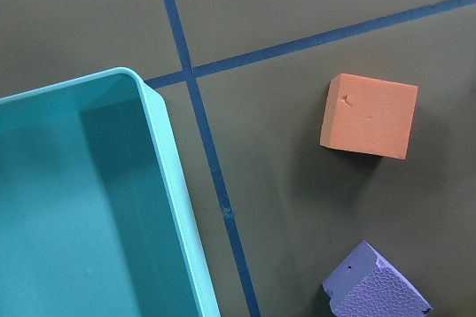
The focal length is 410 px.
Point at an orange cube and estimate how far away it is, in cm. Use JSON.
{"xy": [368, 115], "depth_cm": 32.9}
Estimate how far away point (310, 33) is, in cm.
38.3
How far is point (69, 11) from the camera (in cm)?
38.0
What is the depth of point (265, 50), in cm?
38.3
